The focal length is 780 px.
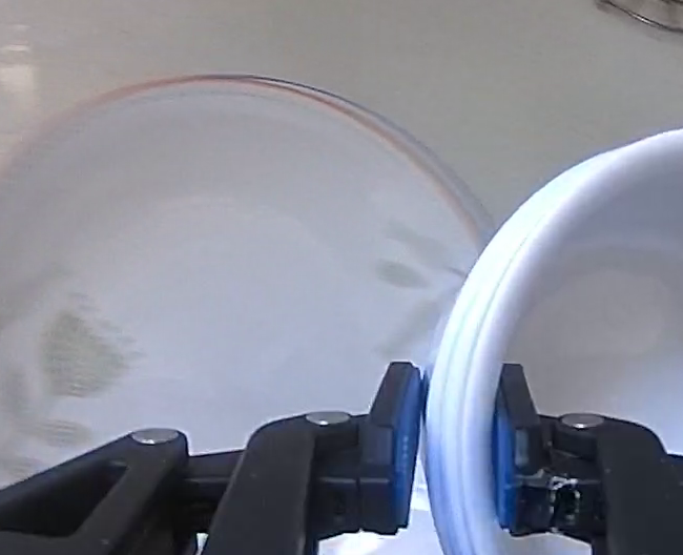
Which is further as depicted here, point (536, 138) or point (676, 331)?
point (536, 138)

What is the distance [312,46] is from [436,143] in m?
0.06

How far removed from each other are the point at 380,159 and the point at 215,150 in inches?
2.24

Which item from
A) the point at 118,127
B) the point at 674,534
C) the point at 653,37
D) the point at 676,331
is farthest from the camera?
the point at 653,37

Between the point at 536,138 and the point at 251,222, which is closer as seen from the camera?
the point at 251,222

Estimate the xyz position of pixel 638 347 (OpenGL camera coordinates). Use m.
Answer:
(0.074, -0.019, -0.190)

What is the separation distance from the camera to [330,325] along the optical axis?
0.924 feet

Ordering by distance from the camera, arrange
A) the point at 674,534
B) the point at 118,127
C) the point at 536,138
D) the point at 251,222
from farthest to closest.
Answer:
the point at 536,138 → the point at 251,222 → the point at 118,127 → the point at 674,534

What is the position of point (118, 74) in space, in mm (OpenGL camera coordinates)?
(-85, 73, -281)

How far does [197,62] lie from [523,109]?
0.14m

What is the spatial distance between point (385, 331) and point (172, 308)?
0.08 m

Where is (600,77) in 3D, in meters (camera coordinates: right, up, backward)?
(0.120, 0.093, -0.348)

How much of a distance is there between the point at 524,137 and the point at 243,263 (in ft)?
0.45

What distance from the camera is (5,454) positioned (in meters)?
0.23

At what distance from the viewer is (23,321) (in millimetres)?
242

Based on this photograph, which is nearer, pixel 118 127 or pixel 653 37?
pixel 118 127

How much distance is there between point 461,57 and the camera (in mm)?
327

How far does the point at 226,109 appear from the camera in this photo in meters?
0.26

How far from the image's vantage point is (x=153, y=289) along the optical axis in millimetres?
266

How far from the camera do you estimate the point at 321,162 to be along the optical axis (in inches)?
10.76

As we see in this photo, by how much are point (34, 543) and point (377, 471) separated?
0.05m

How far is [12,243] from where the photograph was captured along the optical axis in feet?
0.77

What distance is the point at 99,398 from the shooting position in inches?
10.01
